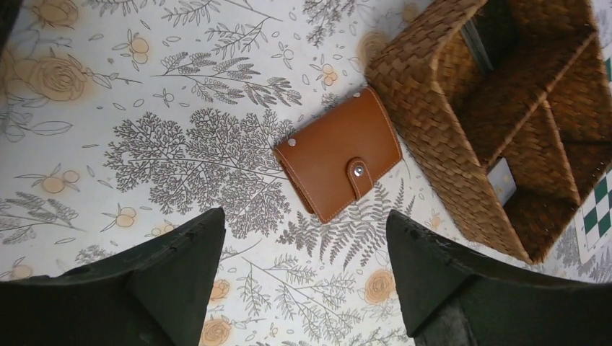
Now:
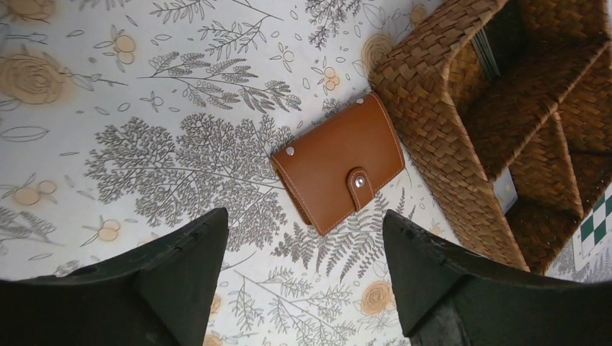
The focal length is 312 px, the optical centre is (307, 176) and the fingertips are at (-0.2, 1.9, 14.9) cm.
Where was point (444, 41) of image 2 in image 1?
[432, 35]
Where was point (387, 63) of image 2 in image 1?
[381, 59]
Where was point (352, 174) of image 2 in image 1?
[351, 164]
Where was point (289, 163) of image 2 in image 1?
[291, 154]
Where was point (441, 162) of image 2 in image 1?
[436, 151]
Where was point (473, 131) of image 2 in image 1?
[467, 122]
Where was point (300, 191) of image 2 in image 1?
[302, 181]
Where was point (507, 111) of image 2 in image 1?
[499, 102]
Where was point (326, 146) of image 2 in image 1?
[326, 138]
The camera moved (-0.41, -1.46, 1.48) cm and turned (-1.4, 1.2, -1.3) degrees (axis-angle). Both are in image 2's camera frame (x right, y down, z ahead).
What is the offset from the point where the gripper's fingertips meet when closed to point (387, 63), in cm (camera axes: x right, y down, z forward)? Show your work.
Same point in image 1: (381, 59)
Lens distortion: small
With the camera's turn undone = (381, 59) rotated by (1.4, -1.2, 1.3) degrees = (378, 52)
Shift in y = 52 - 63 = -11 px
Pixels from centre = 52 - 176 = -124 px
Depth = (focal length · move down - pixels from centre · move ahead) / shift = (312 · (-1.46) - (-124) · 1.48) / (-11) = (-455.52 - (-183.52)) / (-11) = -272 / (-11) = 24.7 cm
Right of the camera = (x - centre x) · depth / focal length = (387 - 307) · 24.7 / 312 = 6.3 cm
Down from the camera = (y - centre y) · depth / focal length = (63 - 176) · 24.7 / 312 = -8.9 cm
Offset = (right, down, depth) - fingertips = (6.3, -8.9, 24.7) - (-0.2, 1.9, 14.9) = (6.5, -10.8, 9.8) cm
Would the fingertips close on that exact spot? no
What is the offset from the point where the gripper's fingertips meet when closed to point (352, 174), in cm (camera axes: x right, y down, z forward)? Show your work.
Same point in image 1: (351, 164)
Lens distortion: small
With the camera's turn undone = (351, 164) rotated by (1.4, -1.2, 1.3) degrees = (345, 157)
Shift in y = 157 - 174 = -17 px
Pixels from centre = 157 - 176 = -19 px
Depth = (focal length · move down - pixels from centre · move ahead) / shift = (312 · (-1.46) - (-19) · 1.48) / (-17) = (-455.52 - (-28.12)) / (-17) = -427.4 / (-17) = 25.1 cm
Right of the camera = (x - centre x) · depth / focal length = (352 - 307) · 25.1 / 312 = 3.6 cm
Down from the camera = (y - centre y) · depth / focal length = (174 - 176) · 25.1 / 312 = -0.2 cm
Offset = (right, down, depth) - fingertips = (3.6, -0.2, 25.1) - (-0.2, 1.9, 14.9) = (3.8, -2.1, 10.2) cm
Would the fingertips close on that exact spot? no
